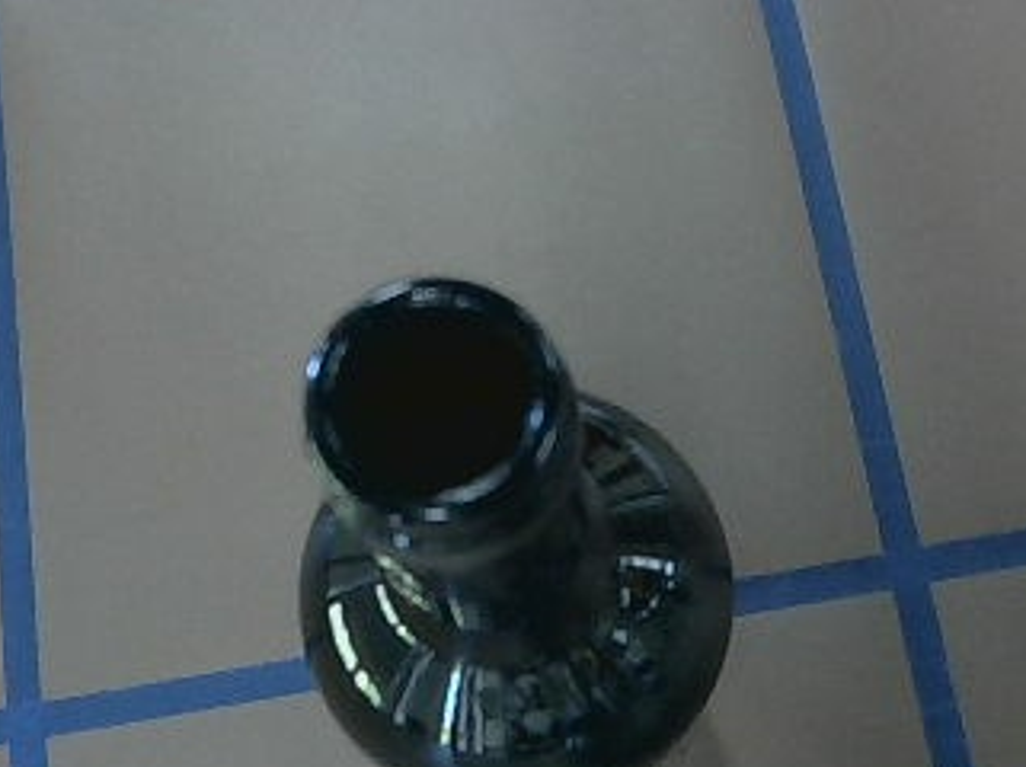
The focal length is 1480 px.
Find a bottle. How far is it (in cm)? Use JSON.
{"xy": [519, 580], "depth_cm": 17.8}
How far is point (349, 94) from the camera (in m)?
0.44
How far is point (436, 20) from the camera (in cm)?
44.7
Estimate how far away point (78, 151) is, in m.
0.45
